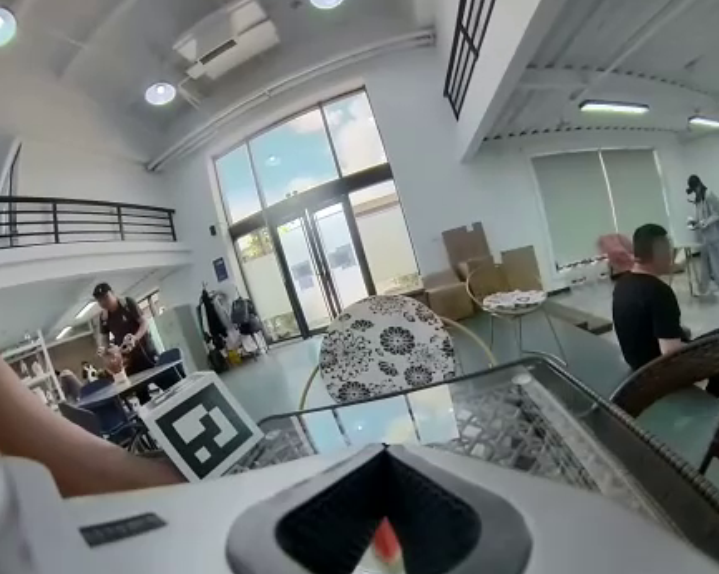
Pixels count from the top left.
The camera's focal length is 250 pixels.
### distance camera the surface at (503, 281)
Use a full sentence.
Seen from the camera, the surface at (503, 281) lies at a depth of 3.548 meters.

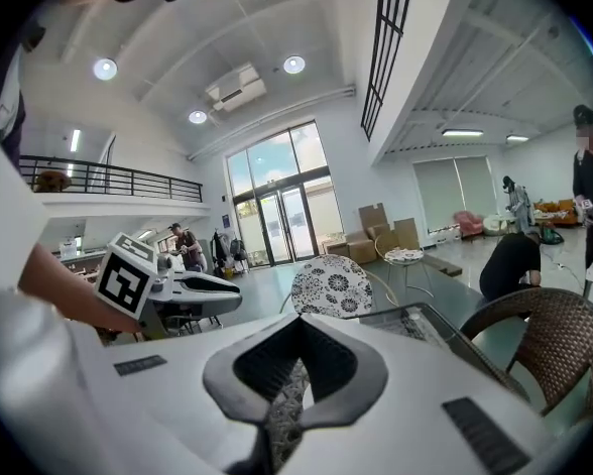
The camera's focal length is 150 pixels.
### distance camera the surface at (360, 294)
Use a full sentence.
Seen from the camera, the surface at (360, 294) lies at a depth of 0.657 meters.

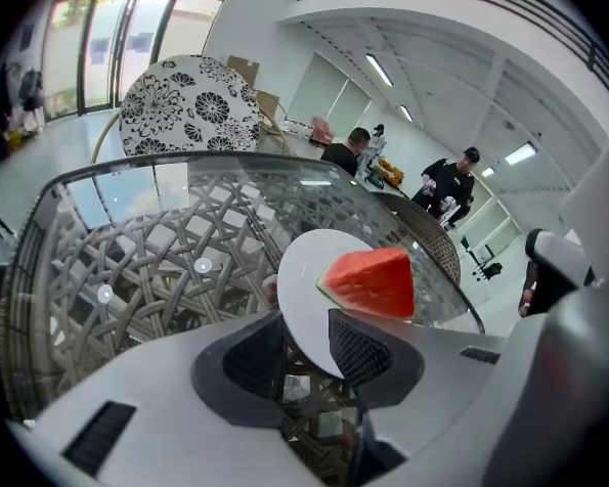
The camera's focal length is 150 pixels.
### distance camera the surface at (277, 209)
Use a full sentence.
Seen from the camera, the surface at (277, 209) lies at a depth of 0.206 meters.

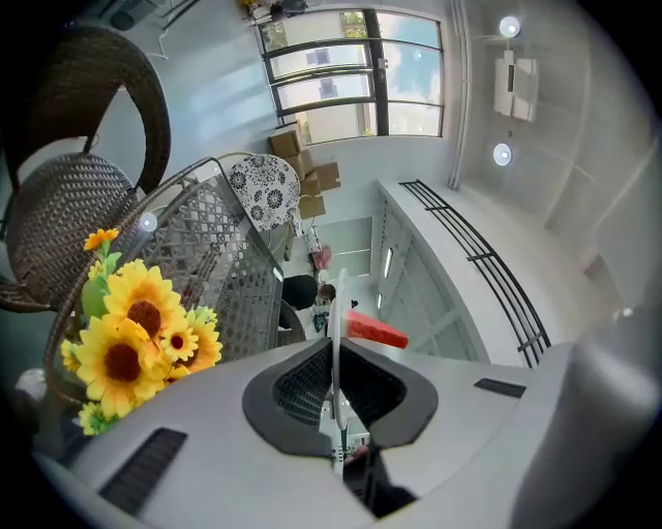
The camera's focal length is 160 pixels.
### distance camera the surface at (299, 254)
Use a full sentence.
Seen from the camera, the surface at (299, 254) lies at a depth of 4.409 meters.

